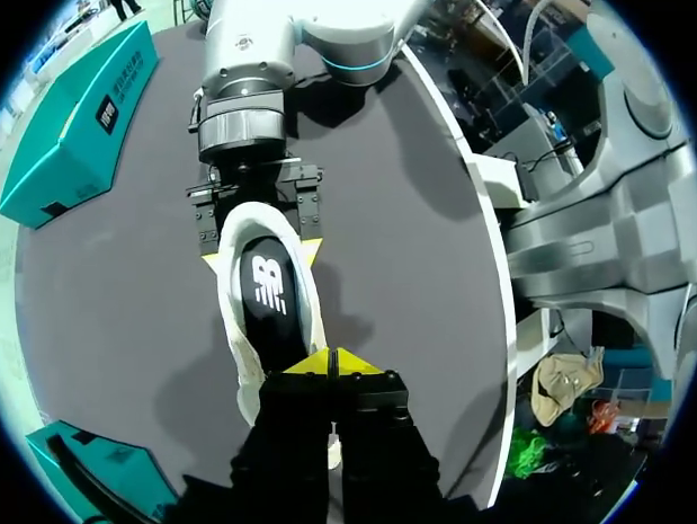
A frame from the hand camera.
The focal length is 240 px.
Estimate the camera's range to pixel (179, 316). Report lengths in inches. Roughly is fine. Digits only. 9
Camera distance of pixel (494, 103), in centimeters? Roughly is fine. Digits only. 146
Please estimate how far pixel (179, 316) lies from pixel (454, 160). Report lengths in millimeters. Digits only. 490
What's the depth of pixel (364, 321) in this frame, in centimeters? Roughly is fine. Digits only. 28
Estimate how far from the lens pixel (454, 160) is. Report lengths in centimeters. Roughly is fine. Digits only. 38
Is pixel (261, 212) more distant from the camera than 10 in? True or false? False.
